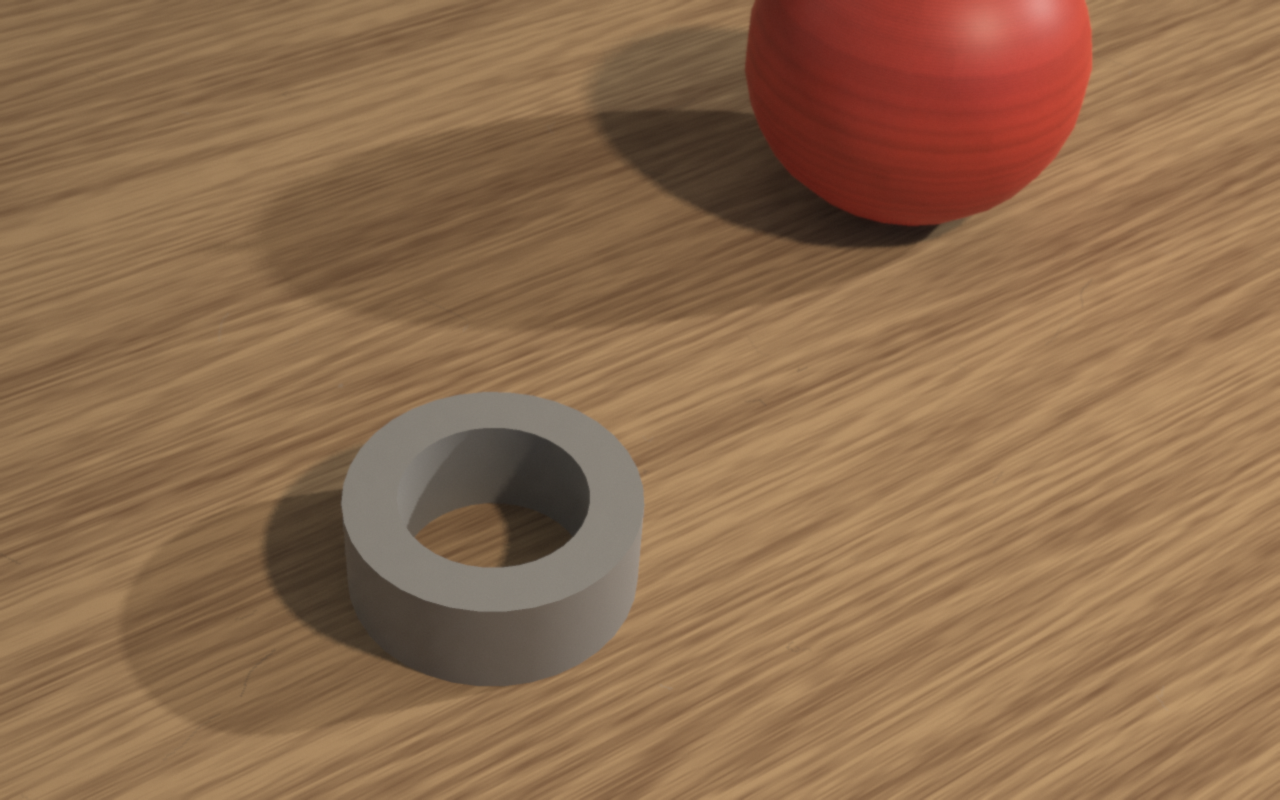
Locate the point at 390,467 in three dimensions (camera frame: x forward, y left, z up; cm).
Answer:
(29.3, 4.2, -1.1)

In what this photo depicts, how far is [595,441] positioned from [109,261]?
0.12 metres

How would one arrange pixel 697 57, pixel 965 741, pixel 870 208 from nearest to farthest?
pixel 965 741
pixel 870 208
pixel 697 57

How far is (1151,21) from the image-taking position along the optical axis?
452 millimetres

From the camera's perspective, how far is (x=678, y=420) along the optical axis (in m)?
0.33

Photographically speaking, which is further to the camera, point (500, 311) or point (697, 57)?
point (697, 57)

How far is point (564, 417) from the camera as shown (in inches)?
11.96

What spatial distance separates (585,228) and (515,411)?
8.1cm

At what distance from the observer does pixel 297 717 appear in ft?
0.91

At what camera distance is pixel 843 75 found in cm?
34.0

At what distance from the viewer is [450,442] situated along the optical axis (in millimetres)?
300

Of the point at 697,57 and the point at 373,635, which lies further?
the point at 697,57

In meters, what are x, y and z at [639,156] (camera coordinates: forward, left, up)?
(0.395, 0.000, 0.055)

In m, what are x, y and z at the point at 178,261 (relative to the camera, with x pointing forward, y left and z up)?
(0.358, 0.095, 0.028)

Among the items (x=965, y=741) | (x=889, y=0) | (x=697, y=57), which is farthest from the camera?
(x=697, y=57)

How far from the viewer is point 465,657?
27.9 centimetres

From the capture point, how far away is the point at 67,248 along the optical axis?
0.36 meters

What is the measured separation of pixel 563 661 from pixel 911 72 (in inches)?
5.27

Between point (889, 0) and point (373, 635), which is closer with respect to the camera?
point (373, 635)

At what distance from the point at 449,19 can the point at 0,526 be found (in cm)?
18.5

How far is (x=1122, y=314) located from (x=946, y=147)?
0.06 metres

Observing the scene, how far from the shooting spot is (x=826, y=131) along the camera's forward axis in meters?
0.35

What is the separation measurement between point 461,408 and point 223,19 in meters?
0.17
